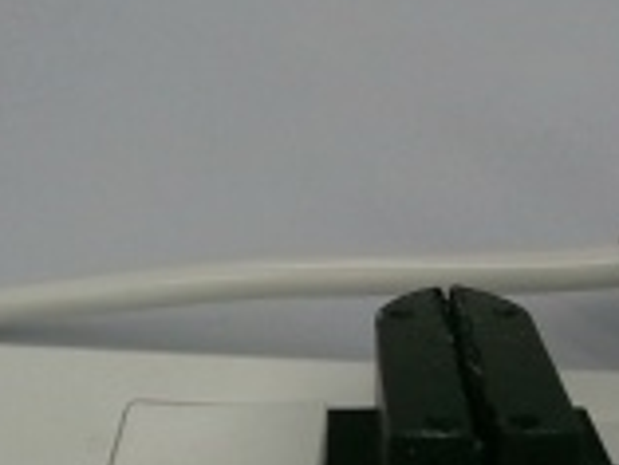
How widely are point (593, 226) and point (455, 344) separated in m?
0.081

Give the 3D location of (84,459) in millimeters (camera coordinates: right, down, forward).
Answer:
(-29, 30, 111)

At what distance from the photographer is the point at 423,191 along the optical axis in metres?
0.172

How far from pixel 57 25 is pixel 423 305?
0.155 metres

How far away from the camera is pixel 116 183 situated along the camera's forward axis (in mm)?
183

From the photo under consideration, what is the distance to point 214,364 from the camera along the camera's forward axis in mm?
119

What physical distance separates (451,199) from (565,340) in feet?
0.126

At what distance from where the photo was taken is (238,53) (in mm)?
208

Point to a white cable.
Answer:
(191, 285)

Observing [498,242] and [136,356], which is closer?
[136,356]

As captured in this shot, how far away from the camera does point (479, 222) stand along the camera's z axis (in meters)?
0.164

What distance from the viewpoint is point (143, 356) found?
12.1cm

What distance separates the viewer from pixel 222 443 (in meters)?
0.110

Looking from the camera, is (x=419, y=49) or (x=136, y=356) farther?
(x=419, y=49)

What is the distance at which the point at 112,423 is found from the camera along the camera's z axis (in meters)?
0.114

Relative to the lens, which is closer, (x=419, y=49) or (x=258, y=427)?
(x=258, y=427)

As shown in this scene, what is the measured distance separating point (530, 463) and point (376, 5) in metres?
0.163

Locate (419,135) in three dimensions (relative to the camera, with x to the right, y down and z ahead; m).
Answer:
(0.024, -0.020, 0.182)
